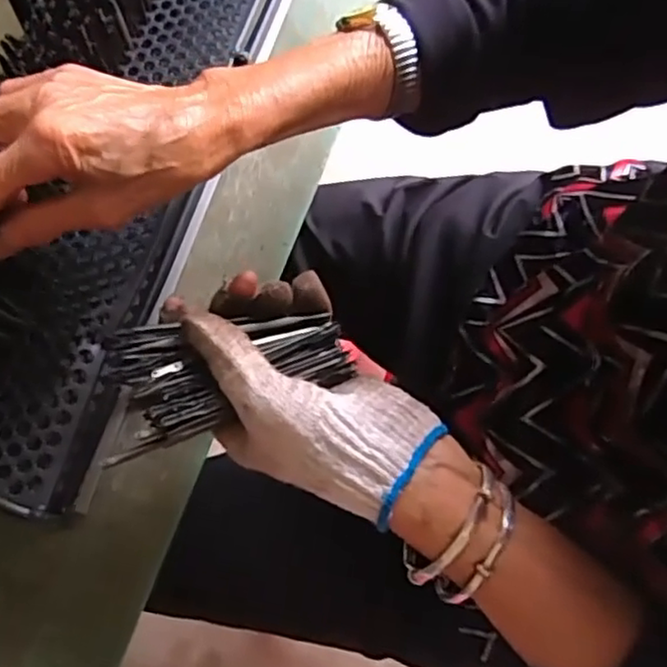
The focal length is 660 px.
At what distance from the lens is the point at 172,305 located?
1.106ft

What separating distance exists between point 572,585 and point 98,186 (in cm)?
27.9

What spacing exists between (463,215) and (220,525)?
31.2cm

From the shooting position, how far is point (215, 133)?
0.303m

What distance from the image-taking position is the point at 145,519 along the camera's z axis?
1.416 ft

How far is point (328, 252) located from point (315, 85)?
0.246 meters

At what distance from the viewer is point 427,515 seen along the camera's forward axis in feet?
1.010

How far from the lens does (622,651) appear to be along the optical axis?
1.033 ft

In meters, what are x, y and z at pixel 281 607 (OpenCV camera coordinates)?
(-0.045, 0.209, 0.536)

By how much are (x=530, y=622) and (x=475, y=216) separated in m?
0.305

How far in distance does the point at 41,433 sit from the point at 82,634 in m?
0.145

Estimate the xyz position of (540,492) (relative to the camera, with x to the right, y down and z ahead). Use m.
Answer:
(0.114, 0.087, 0.406)

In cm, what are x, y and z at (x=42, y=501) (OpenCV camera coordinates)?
(-15.6, 8.7, 34.1)

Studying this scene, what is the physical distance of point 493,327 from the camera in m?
0.428

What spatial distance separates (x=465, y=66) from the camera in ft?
1.227

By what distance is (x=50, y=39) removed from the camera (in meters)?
0.362

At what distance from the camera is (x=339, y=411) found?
305 mm

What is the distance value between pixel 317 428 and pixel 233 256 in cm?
21.8
